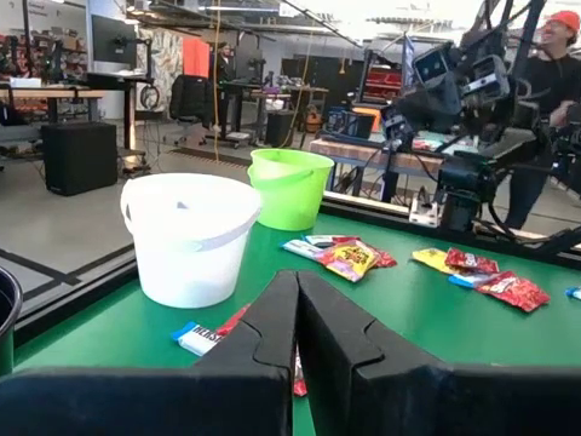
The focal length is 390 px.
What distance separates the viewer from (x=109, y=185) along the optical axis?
3.65 meters

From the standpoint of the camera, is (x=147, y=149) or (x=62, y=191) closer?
(x=62, y=191)

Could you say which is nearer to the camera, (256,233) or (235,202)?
(235,202)

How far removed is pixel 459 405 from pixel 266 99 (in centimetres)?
510.3

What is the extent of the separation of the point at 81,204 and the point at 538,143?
3238mm

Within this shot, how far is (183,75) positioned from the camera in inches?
187.48

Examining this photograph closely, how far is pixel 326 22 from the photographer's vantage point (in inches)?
181.20

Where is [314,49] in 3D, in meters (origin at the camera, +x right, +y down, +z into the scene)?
(0.282, -2.089, 4.887)

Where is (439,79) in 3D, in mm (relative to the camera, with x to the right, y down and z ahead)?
(202, -189, 549)

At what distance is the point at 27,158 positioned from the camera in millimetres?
3643

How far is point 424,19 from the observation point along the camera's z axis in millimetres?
4356

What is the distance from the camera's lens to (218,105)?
16.206ft

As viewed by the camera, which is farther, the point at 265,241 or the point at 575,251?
the point at 575,251

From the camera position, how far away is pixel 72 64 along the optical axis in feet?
13.08

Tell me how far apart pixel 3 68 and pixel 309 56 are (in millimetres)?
3221

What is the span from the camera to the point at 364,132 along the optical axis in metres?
2.09

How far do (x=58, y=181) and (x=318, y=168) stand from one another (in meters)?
3.33
